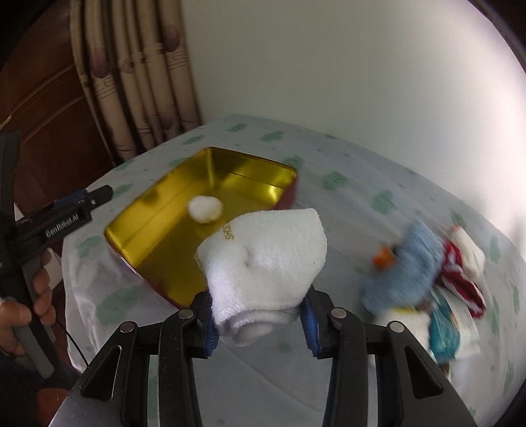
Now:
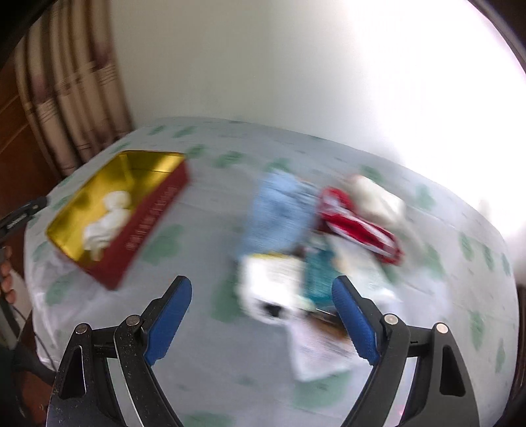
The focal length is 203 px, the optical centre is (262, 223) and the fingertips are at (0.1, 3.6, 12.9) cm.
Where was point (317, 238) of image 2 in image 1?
[433, 291]
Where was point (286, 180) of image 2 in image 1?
[429, 235]
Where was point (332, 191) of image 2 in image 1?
[452, 248]
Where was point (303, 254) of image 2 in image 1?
[428, 309]
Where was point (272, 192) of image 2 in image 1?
[421, 247]
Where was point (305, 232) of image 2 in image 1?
[430, 286]
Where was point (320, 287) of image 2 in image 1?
[443, 343]
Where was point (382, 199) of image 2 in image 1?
[474, 254]
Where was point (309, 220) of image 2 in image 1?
[434, 275]
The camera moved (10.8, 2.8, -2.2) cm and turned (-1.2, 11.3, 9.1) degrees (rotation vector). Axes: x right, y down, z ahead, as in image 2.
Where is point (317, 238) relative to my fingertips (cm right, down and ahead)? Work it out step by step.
Same point in image 1: (433, 291)
Lens distortion: too large to triangulate
Depth: about 21.6 cm
Right of the camera: about 6.1 cm
Down from the camera: about 1.6 cm
From the fingertips = (right, down, depth) - fingertips = (6.1, 1.6, 21.6) - (0.1, 3.6, 12.9) = (6.0, -2.0, 8.7) cm
Between the fingers? no
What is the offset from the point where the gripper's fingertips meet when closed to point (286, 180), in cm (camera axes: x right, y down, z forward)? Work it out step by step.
Same point in image 1: (429, 235)
Lens distortion: too large to triangulate
Depth: about 20.1 cm
Right of the camera = (x - centre x) * depth / focal length = (286 - 262) * 20.1 / 203 = 2.4 cm
Down from the camera = (y - centre y) * depth / focal length = (180 - 223) * 20.1 / 203 = -4.3 cm
From the fingertips = (right, down, depth) - fingertips = (2.4, -4.3, 20.1) - (0.1, 3.6, 12.9) = (2.3, -7.9, 7.2) cm
Between the fingers? no
